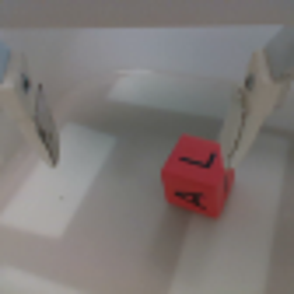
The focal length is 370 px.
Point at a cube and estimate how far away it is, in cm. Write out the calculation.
Pixel: (194, 176)
Opposite edges: (185, 204), (213, 140)
Size in pixels = √((213 - 185)² + (204 - 140)²) = 70 px
Physical size ≈ 4.2 cm
Depth = focal length × physical size / size in pixels = 370 × 4.2 / 70 = 22.2 cm
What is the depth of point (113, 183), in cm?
25.4
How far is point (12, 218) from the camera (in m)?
0.25
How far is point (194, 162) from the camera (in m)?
0.21
